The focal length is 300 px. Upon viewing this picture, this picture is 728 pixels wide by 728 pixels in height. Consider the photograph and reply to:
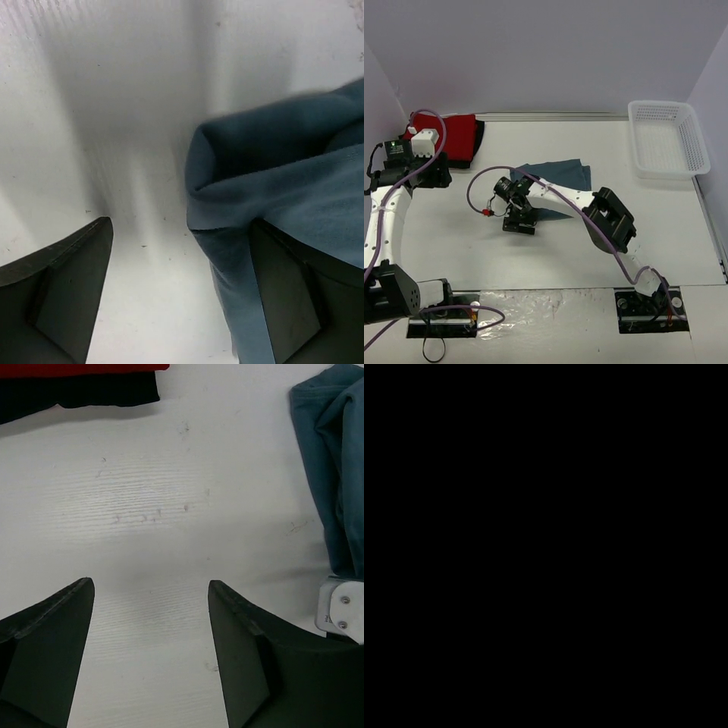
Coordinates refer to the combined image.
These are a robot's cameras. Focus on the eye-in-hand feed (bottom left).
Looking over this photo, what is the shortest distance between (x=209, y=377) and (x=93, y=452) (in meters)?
0.150

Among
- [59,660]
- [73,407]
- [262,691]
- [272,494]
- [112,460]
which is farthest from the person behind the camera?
[272,494]

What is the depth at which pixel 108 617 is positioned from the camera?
1.074 ft

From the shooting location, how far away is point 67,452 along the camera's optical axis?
0.310 metres

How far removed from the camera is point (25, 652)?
0.240 feet

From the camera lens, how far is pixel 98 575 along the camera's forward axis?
32.3cm

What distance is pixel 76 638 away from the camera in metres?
0.120

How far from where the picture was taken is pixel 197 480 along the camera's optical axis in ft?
1.087

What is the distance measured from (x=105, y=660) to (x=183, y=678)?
0.309 ft

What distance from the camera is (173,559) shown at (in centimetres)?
33.4

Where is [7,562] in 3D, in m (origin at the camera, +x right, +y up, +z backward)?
(-0.189, -0.018, -0.308)

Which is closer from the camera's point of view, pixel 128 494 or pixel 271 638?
pixel 271 638

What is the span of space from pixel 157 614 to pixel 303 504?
8.25 inches

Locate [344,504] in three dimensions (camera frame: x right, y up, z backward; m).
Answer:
(0.172, 0.044, -0.326)

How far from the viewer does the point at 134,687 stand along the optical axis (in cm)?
33.7

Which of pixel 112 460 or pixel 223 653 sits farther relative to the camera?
pixel 112 460

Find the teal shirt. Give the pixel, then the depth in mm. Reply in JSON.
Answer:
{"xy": [363, 462], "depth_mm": 314}

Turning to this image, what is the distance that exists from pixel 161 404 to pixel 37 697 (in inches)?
12.19
